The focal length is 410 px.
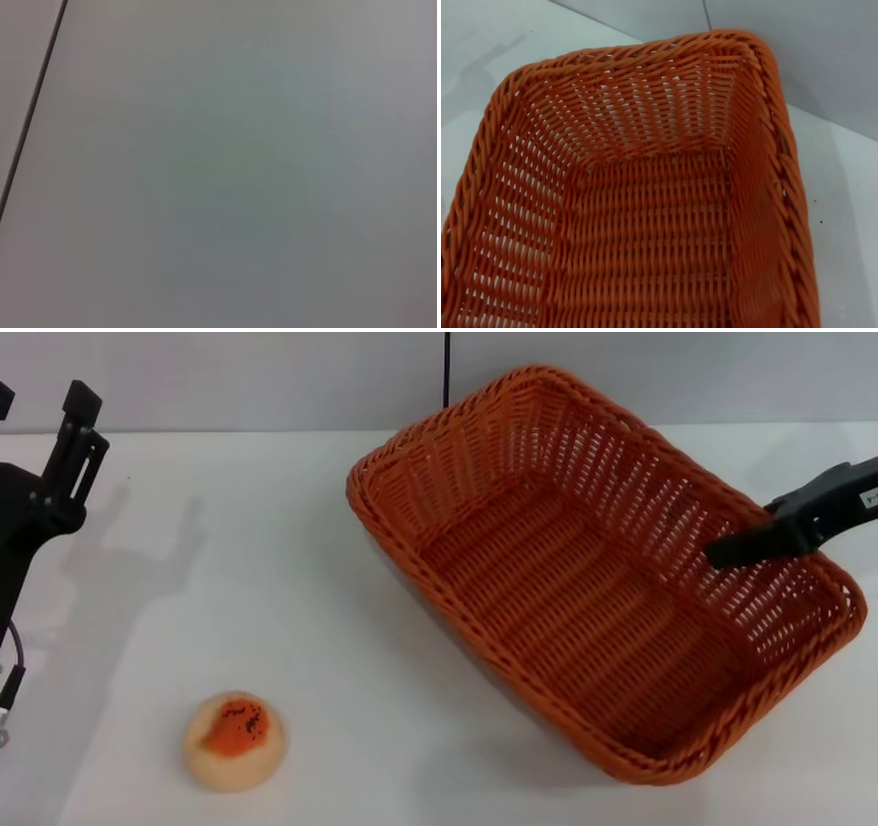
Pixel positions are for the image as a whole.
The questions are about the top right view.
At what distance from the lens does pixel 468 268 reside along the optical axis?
0.245 m

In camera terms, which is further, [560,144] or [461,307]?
[560,144]

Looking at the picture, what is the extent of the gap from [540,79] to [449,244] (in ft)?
0.417

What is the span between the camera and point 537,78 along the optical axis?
11.81 inches

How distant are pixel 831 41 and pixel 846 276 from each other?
0.464 feet

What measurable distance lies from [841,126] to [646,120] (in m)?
0.145

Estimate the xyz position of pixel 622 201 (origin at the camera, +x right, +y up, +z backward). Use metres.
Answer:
(-0.033, -0.029, -0.326)

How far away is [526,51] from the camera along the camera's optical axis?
0.478 meters

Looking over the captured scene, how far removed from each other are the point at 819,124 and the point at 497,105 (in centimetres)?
23.6

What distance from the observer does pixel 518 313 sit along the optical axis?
0.276 metres

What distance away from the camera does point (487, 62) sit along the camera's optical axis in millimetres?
488

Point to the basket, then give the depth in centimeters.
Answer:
[646, 204], 31.7 centimeters

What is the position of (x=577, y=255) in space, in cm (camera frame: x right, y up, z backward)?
(-6.5, -6.8, -31.1)

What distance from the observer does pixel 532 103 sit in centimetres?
30.9

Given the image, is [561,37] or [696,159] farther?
[561,37]

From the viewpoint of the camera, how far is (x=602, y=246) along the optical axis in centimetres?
30.9

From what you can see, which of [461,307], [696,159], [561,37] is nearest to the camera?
[461,307]

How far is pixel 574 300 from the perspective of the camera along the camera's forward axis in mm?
291
